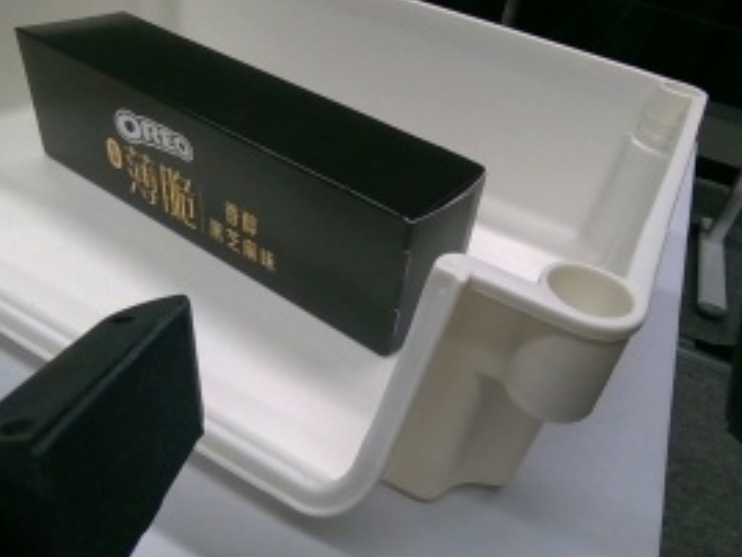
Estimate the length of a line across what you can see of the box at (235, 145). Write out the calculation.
Physical size ≈ 7.0 cm
Endpoints: (181, 237), (276, 78)
Size in the image = √((276 - 181)² + (237 - 78)²) = 185 px
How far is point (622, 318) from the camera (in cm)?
10.0
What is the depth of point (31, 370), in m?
0.17
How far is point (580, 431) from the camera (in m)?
0.19
